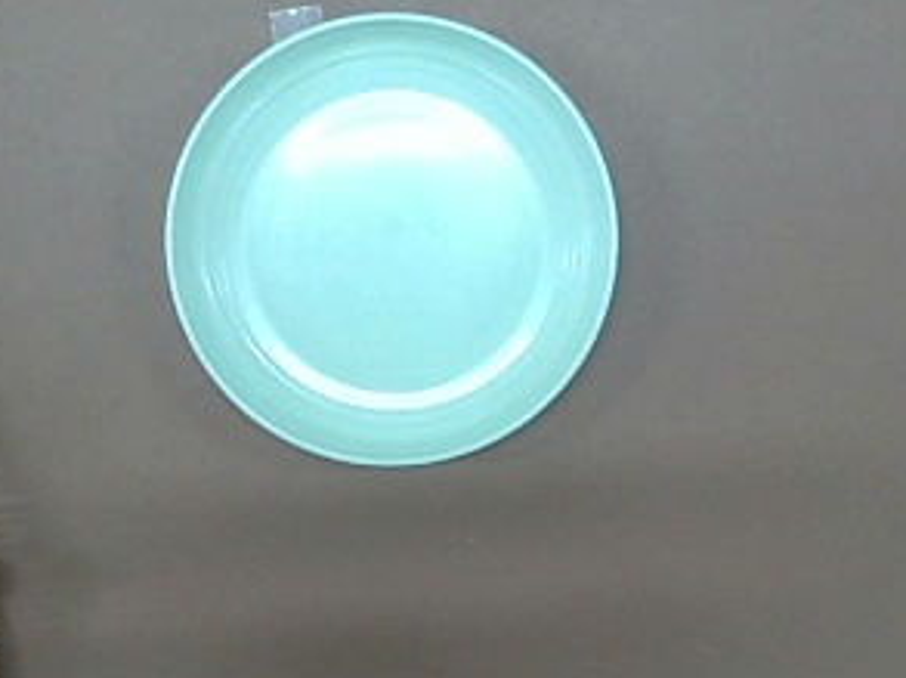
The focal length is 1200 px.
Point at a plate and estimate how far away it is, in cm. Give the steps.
Pixel: (394, 202)
Edge pixels: (391, 13), (391, 465)
Size in pixels = 465 - 13 = 452 px
Physical size ≈ 19.9 cm
Depth = focal length * physical size / size in pixels = 1200 * 19.9 / 452 = 52.8 cm
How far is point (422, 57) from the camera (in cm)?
52.8
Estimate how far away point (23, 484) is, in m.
0.56
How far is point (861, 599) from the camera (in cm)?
56.0
